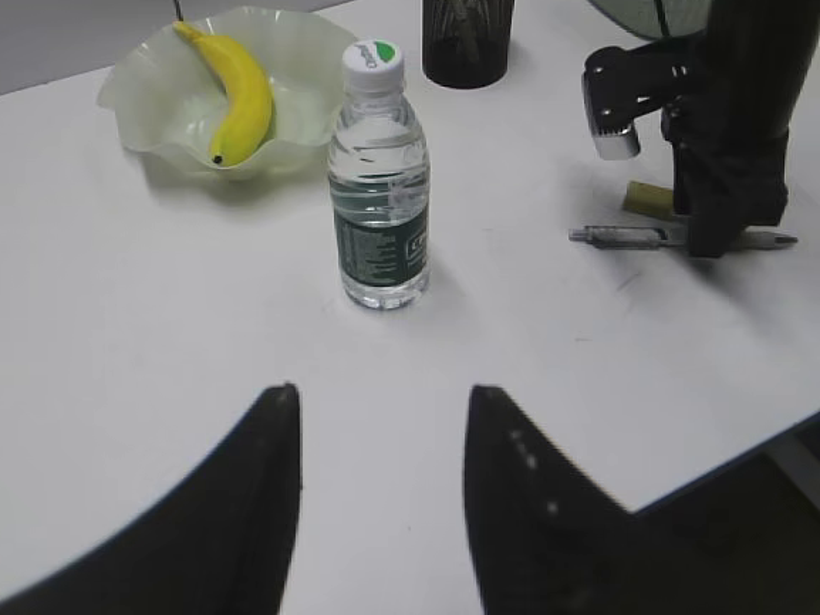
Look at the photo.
Is the bottle a place that the pen holder at pixel 468,10 reaches by moving closer to the camera or farther from the camera? Answer: Closer
At a 20 millimetres opening, is the bottle too wide for the gripper fingers? Answer: Yep
can you tell me if the pen holder at pixel 468,10 is down or up from the bottle in the picture? Answer: Up
